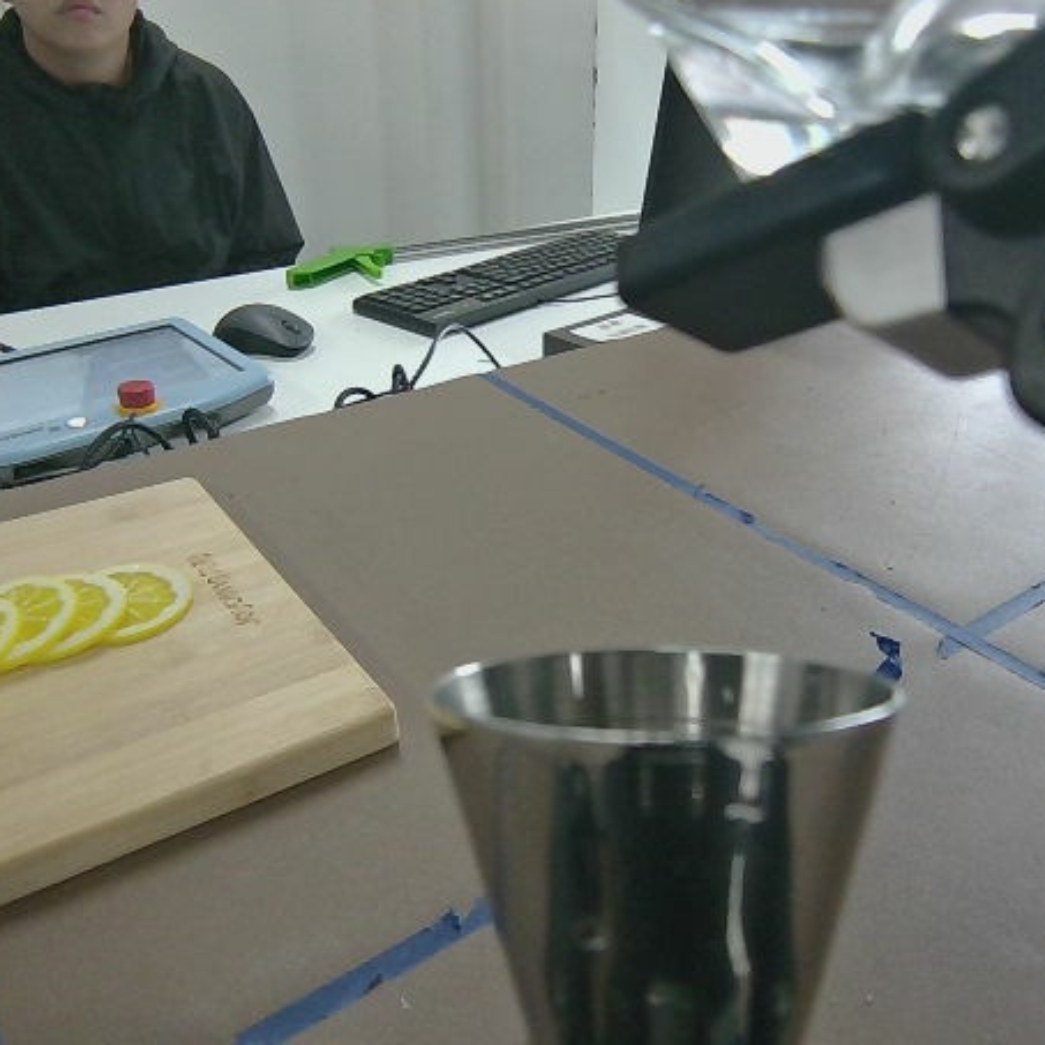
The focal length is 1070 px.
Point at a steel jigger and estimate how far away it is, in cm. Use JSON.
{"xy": [667, 840], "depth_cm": 12.3}
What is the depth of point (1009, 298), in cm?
9.5
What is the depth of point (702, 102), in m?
0.136
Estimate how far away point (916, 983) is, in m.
0.319
